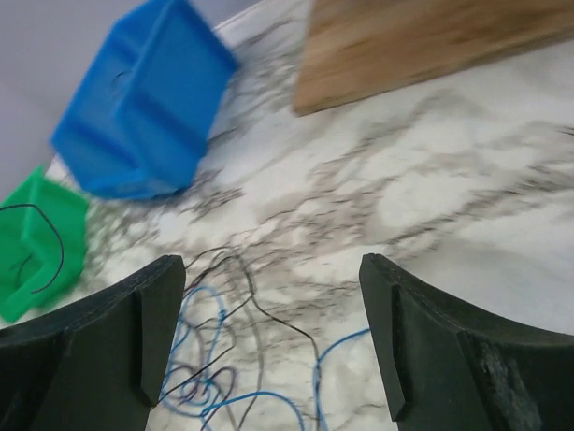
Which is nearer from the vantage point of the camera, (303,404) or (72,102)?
(303,404)

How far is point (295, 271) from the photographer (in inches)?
11.39

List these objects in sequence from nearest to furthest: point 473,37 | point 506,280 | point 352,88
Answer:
point 506,280 → point 473,37 → point 352,88

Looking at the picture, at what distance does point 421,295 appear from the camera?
0.312 feet

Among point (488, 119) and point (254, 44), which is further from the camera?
point (254, 44)

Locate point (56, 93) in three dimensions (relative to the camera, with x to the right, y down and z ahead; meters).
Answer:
(-0.494, -0.261, 0.777)

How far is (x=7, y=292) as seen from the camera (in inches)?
18.98

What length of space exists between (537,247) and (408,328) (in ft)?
0.51

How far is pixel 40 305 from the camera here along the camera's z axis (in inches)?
19.19

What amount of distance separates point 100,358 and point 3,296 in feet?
1.70

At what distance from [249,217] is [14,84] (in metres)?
0.74

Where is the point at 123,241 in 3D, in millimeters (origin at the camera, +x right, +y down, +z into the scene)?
(-202, 32, 454)

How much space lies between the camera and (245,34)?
51.4 centimetres

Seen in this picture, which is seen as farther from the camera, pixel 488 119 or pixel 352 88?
pixel 352 88

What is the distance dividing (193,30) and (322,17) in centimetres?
15.3

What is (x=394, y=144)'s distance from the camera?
289mm

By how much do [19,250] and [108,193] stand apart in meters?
0.21

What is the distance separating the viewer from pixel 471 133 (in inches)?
10.05

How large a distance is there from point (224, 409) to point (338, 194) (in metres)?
0.19

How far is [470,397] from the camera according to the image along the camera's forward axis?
6.3 centimetres

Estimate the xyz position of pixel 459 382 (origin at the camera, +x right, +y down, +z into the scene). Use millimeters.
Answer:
(32, 31, 66)

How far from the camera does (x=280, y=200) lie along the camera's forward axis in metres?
0.33

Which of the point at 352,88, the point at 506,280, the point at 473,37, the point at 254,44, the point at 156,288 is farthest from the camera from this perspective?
the point at 254,44
